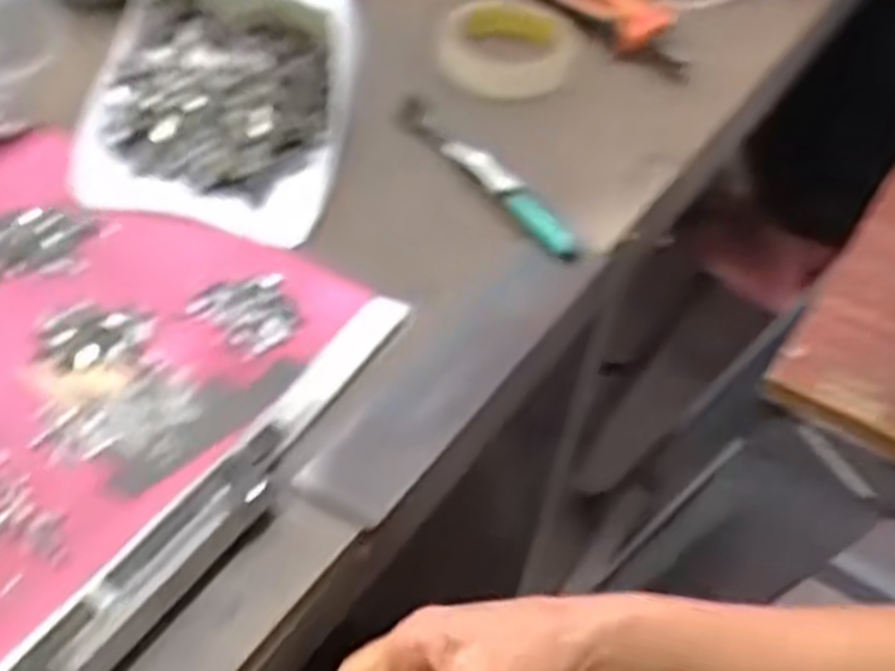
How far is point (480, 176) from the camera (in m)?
0.655
